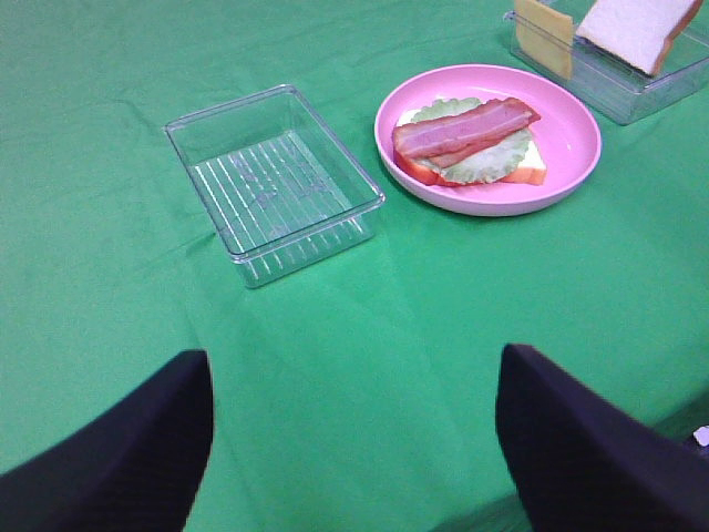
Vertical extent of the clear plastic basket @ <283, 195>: 51 millimeters.
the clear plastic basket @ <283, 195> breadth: 138 millimeters.
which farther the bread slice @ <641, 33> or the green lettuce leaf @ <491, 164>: The bread slice.
